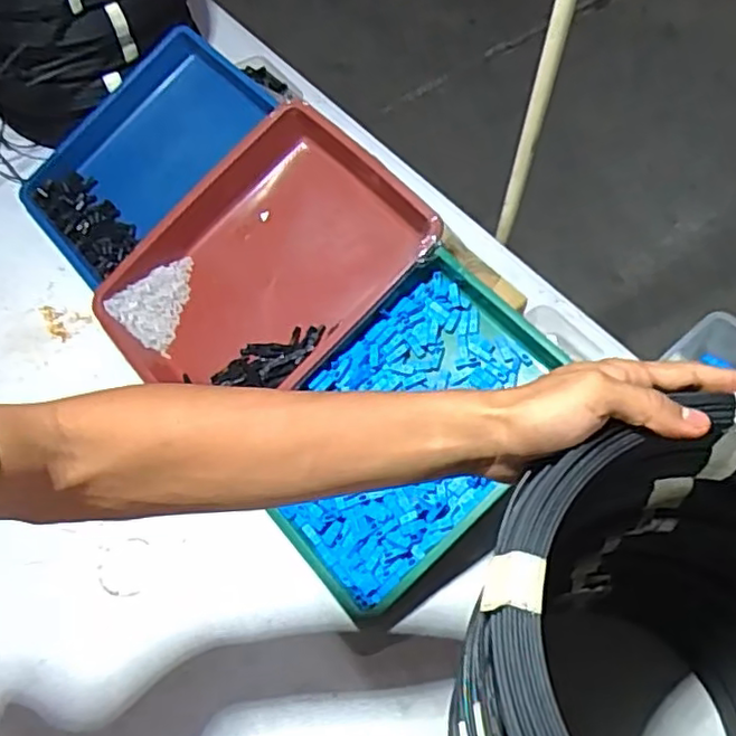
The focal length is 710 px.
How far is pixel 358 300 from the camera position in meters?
0.76

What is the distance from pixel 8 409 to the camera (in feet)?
1.14

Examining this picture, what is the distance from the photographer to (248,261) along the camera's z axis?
0.84 m

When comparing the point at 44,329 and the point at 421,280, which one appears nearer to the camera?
the point at 421,280

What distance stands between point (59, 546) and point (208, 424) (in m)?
0.44

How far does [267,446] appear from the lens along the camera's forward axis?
375 millimetres

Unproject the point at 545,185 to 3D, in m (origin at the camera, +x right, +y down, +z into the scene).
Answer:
(0.523, -0.539, 2.091)

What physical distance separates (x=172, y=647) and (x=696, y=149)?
201.2 centimetres

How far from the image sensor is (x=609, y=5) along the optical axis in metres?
2.37

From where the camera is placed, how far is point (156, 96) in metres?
0.93

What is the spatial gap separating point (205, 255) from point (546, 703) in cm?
67.3

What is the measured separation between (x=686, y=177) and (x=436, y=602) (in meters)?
1.78

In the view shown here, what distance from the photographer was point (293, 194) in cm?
84.4

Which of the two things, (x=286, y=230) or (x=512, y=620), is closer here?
(x=512, y=620)

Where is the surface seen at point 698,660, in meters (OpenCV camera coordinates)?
(0.297, 0.263, 0.637)

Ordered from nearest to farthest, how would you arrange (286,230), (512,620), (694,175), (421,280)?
1. (512,620)
2. (421,280)
3. (286,230)
4. (694,175)

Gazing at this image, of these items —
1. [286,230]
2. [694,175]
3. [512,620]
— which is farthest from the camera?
[694,175]

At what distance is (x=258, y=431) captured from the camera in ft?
1.23

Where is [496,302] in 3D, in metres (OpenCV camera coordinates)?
(0.133, -0.068, 0.737)

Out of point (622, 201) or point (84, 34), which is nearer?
point (84, 34)

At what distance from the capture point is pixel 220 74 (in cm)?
91.9

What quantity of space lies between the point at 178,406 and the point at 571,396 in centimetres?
20.4

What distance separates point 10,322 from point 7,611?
13.35 inches
